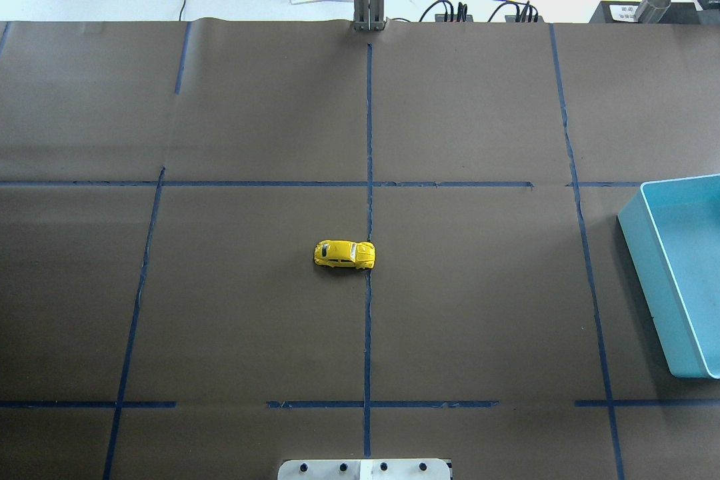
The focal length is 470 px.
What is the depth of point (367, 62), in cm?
99.9
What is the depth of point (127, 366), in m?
0.773
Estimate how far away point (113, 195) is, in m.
0.889
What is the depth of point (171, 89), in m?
0.975
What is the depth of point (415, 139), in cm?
93.3
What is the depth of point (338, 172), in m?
0.904
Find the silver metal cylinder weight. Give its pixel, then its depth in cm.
(650, 11), 107.9 cm
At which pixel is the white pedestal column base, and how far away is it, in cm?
(325, 469), 70.8 cm
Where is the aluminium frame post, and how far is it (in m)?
(368, 15), 0.989 m
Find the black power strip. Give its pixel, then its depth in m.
(528, 15), 1.125 m
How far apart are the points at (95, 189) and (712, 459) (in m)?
1.165
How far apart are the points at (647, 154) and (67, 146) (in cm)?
115.1
